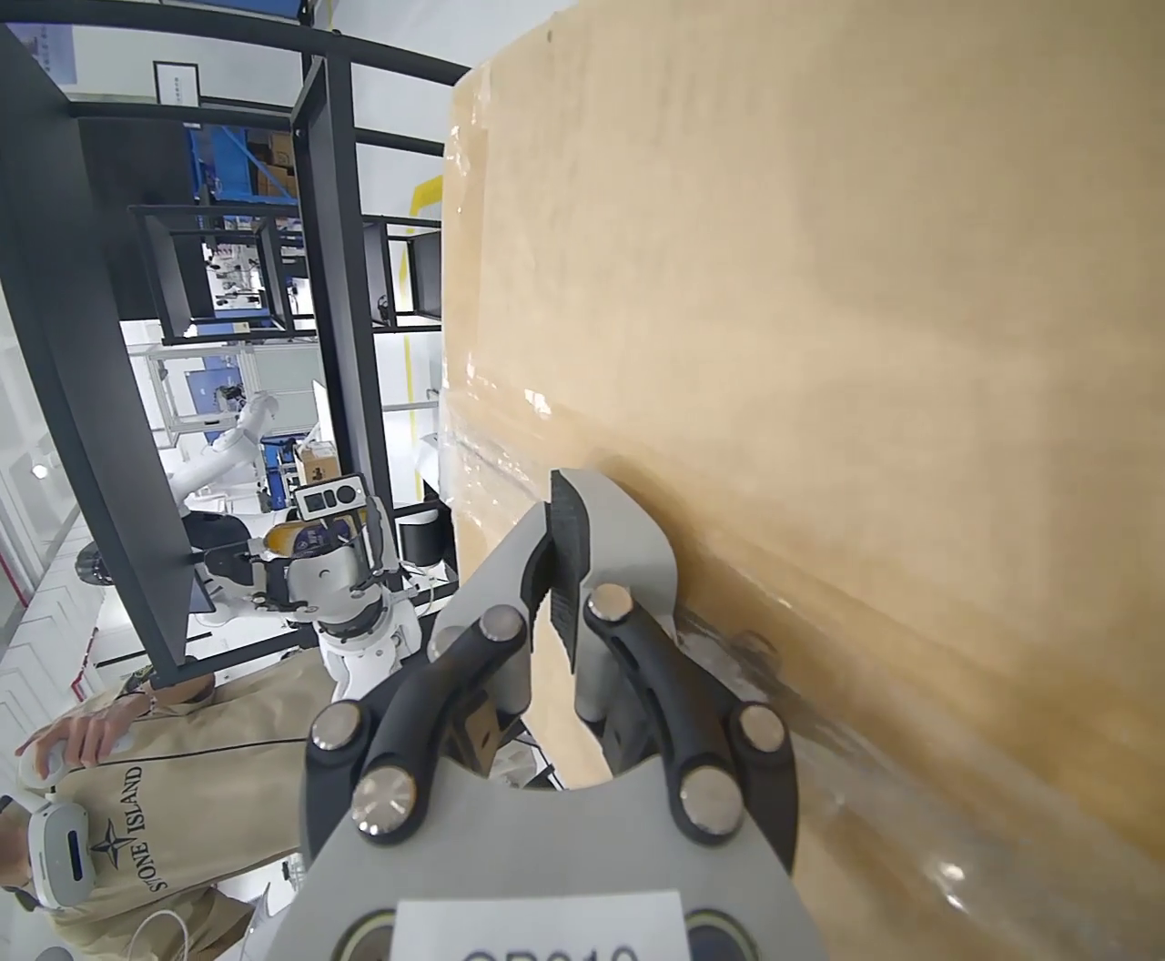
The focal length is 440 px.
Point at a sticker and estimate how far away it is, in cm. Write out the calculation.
Pixel: (608, 925)
Opposite edges: (396, 925), (684, 925)
Apparent span = 684 - 396 = 288 px
Actual span ≈ 3.1 cm
Distance from the camera = focal length × actual span / apparent span = 440 × 3.1 / 288 = 4.7 cm
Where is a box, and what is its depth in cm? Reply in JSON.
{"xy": [806, 275], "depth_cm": 6.5}
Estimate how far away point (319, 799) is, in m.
0.061
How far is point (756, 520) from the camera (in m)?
0.084
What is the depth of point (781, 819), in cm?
6.0
